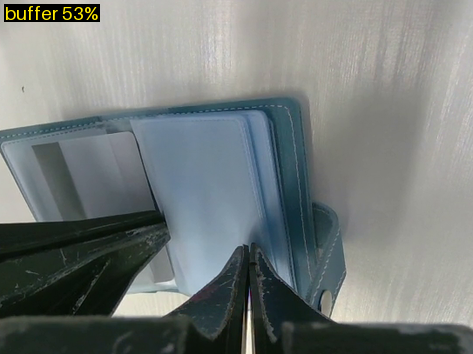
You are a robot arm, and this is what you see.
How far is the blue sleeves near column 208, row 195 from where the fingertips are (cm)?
3.1 centimeters
